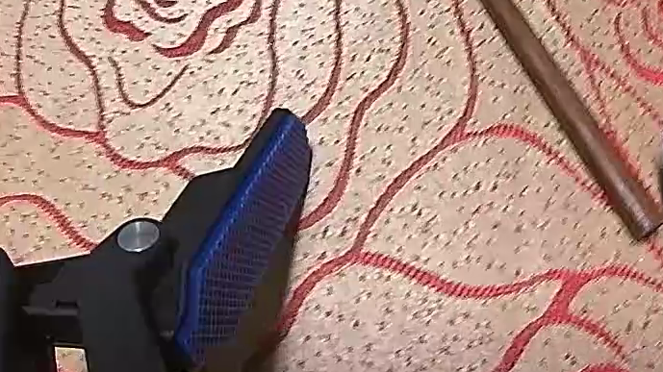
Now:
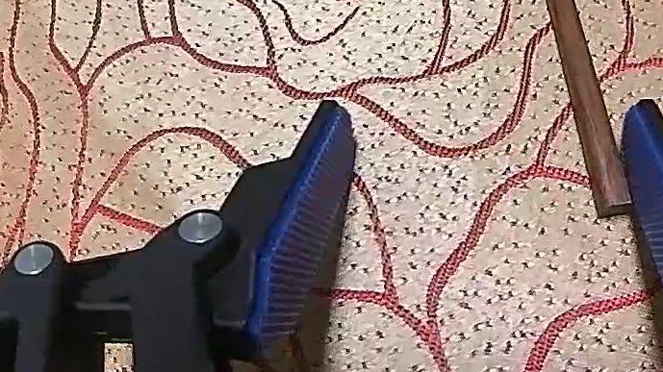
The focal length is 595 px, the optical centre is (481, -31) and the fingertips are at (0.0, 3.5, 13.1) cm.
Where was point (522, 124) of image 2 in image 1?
[343, 203]
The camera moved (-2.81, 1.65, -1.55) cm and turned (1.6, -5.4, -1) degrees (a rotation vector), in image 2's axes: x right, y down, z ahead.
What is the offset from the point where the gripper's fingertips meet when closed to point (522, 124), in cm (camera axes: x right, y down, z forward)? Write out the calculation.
Match in image 1: (343, 203)
Lens distortion: too large to triangulate
Depth ~ 13.1 cm
Right of the camera = (x - centre x) * depth / focal length = (522 - 481) * 13.1 / 595 = 0.9 cm
Down from the camera = (y - centre y) * depth / focal length = (124 - (-31)) * 13.1 / 595 = 3.4 cm
Offset = (right, down, depth) - fingertips = (0.9, 3.4, 13.1) - (0.0, 3.5, 13.1) = (0.9, -0.1, 0.0) cm
Between the fingers? yes
